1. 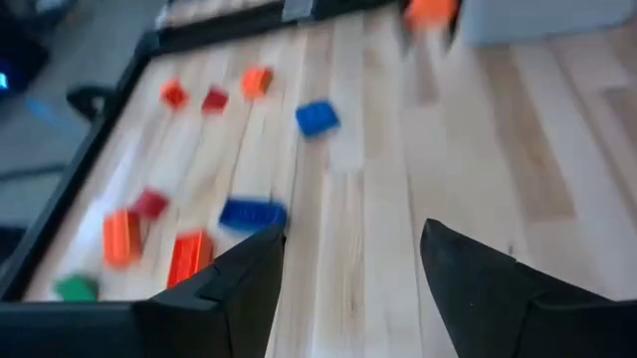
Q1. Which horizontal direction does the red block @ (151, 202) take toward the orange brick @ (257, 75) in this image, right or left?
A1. Right

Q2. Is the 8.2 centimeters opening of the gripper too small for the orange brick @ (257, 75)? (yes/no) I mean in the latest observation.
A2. No

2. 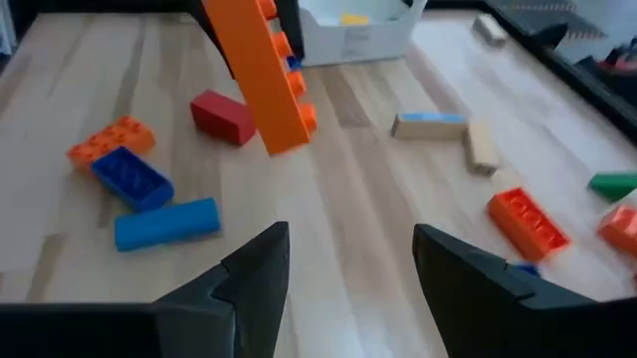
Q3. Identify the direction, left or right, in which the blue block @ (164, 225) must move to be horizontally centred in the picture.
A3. Right

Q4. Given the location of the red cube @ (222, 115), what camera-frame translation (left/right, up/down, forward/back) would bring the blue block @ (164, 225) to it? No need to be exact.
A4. Right 3 centimeters, up 10 centimeters and forward 6 centimeters

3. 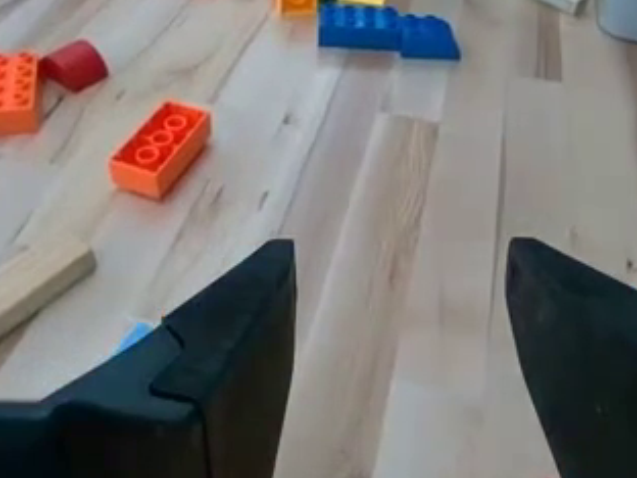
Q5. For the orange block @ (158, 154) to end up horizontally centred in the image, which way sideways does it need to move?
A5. Right

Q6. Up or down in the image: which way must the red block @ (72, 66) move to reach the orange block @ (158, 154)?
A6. Down

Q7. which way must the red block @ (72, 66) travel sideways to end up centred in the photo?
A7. Right

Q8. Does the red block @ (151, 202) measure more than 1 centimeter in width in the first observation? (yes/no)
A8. Yes

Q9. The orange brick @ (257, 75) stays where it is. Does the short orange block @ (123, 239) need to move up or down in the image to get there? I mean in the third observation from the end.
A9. Up

